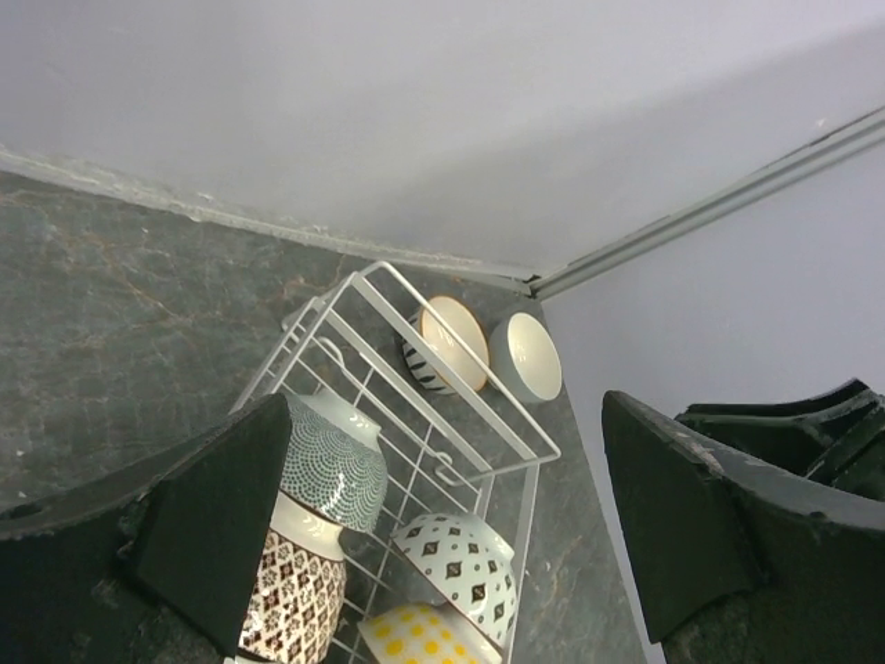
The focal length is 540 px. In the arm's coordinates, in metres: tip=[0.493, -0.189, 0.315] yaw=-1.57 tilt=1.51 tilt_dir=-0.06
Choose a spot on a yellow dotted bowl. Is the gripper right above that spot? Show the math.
Yellow dotted bowl: at (416, 632)
Spot straight below the gripper: (83, 562)
Offset right in the image: about 0.171 m
Offset up in the image: about -0.033 m
Image right, in the arm's axes = (cos(yaw), sin(yaw)) = (cos(-1.57), sin(-1.57)) = (0.001, -1.000)
Image up, in the arm's axes = (-sin(yaw), cos(yaw)) = (1.000, 0.001)
Move = offset right * image right + offset up * image up = 0.171 * (0.001, -1.000) + (-0.033) * (1.000, 0.001) = (-0.033, -0.171) m
Target = tip + move = (0.493, -0.189) + (-0.033, -0.171) = (0.460, -0.360) m
Length of the move = sqrt((-0.033)^2 + (-0.171)^2) = 0.174 m
Lined up (within 0.02 m)? 0.174 >= 0.02, so no
